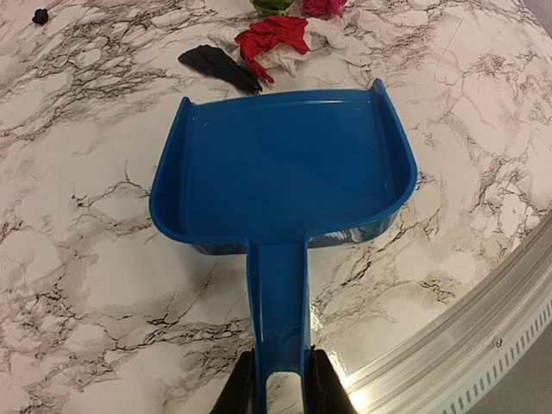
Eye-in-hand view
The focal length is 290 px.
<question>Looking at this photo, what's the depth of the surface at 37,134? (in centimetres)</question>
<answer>20.1 cm</answer>
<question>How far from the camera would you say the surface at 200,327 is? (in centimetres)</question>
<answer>19.6 cm</answer>
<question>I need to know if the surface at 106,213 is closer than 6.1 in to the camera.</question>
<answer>no</answer>
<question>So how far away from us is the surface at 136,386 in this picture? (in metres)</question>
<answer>0.181 m</answer>
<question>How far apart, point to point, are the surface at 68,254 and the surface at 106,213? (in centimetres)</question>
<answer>4.9 cm</answer>
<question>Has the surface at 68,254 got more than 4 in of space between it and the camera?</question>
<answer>yes</answer>
